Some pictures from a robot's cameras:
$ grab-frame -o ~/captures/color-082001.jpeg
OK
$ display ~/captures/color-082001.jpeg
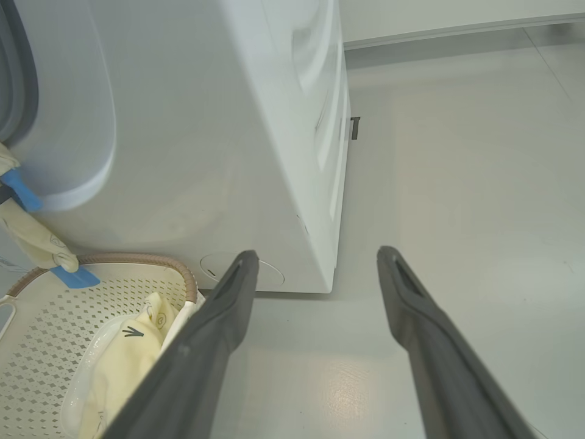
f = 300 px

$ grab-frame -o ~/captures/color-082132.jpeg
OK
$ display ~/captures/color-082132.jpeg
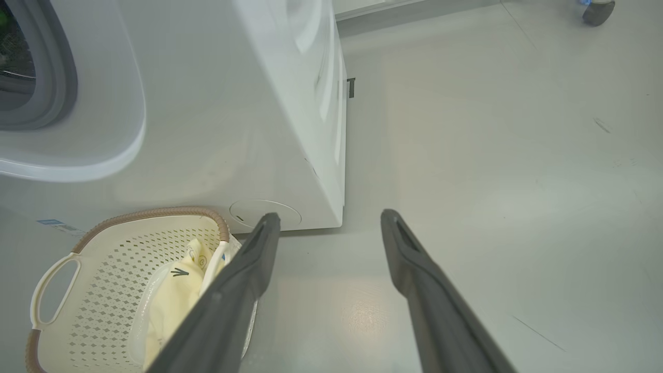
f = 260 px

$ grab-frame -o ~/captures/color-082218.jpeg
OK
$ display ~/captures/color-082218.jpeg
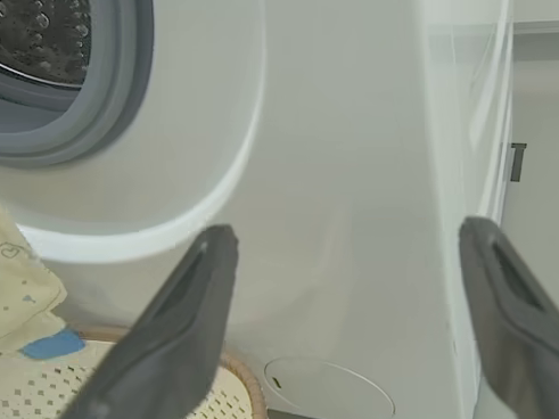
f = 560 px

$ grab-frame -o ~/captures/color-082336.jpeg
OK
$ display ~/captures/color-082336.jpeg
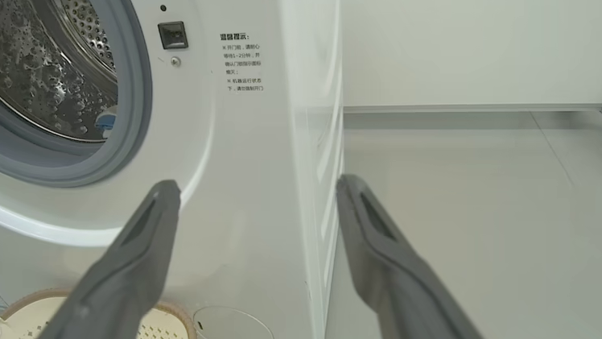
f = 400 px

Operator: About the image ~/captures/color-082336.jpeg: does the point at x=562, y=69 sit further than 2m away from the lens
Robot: No
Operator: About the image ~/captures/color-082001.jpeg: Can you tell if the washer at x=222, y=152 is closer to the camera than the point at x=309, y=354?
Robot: Yes
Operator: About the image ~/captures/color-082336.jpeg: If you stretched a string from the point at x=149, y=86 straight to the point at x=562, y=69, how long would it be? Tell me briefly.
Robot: About 0.843m, straight-line.
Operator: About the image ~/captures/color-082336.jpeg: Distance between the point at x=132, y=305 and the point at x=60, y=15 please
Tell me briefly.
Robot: Around 0.688m.
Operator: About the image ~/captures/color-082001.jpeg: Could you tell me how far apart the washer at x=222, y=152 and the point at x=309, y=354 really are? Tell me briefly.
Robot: 0.292m
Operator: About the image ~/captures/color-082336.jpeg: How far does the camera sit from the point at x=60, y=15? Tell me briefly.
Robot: 0.591m, roughly.
